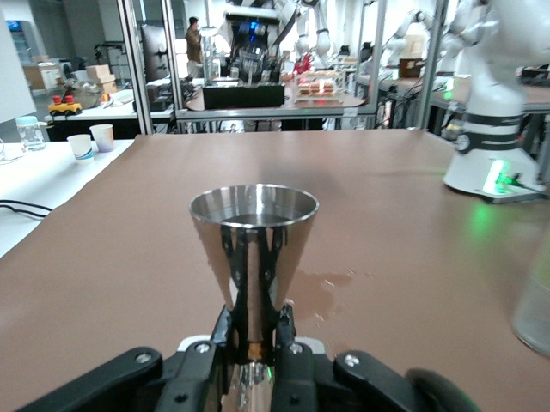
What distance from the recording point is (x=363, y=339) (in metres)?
0.415

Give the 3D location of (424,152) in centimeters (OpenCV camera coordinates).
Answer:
(50.1, -19.6, 113.3)

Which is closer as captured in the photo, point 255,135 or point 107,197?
point 107,197

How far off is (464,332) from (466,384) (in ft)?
0.261

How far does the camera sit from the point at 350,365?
10.8 centimetres

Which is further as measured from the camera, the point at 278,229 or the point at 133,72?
the point at 133,72

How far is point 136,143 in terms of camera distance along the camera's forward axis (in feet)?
4.136

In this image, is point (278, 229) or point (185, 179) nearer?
point (278, 229)

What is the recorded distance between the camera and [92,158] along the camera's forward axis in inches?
43.18

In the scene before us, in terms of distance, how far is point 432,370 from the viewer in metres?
0.374

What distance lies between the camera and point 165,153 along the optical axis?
1.144 m

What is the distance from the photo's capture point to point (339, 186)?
0.862 meters

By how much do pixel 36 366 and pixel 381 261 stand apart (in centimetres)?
49.9

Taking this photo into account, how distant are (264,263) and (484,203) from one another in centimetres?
81.7

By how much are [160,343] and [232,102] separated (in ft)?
5.650

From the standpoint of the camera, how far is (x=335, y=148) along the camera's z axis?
1187mm

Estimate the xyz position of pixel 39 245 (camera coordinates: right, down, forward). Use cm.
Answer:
(-44.5, 6.8, 61.6)
